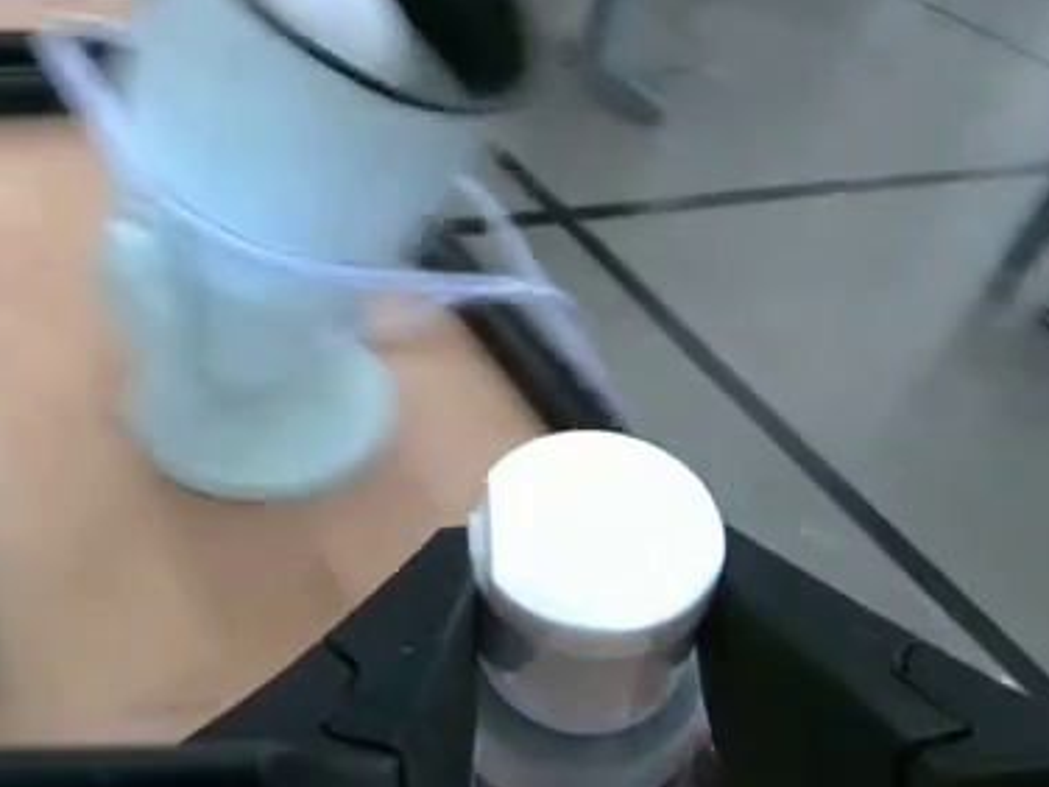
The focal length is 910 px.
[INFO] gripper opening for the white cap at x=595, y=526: 2.6 centimetres
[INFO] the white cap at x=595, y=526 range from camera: 9.7 centimetres
